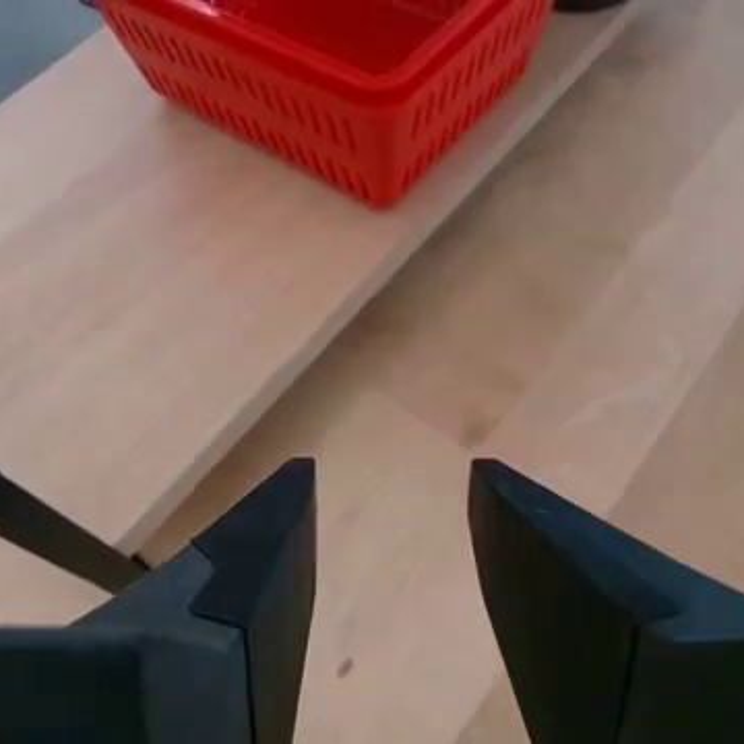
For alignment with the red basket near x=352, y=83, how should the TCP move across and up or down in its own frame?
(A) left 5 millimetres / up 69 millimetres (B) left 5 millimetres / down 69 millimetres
(A) left 5 millimetres / up 69 millimetres
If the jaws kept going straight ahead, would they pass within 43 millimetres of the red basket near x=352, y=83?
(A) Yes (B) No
(B) No
